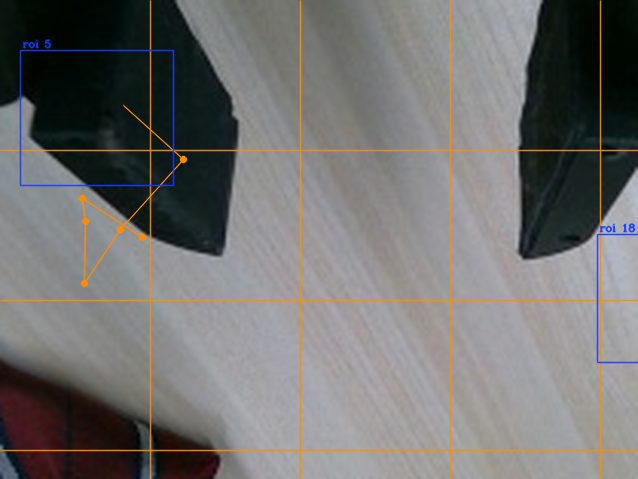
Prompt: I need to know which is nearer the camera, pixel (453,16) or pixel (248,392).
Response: Pixel (453,16) is nearer.

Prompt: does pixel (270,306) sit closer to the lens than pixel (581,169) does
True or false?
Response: false

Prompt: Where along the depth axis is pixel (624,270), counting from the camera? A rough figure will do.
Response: It's 7 inches away.

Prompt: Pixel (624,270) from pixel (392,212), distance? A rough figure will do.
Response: Around 3 inches, point to point.

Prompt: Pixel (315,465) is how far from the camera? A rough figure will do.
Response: Roughly 8 inches.

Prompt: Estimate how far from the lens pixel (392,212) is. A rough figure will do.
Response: Pixel (392,212) sits about 7 inches away.

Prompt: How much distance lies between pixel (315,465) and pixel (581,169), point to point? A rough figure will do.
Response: Roughly 6 inches.

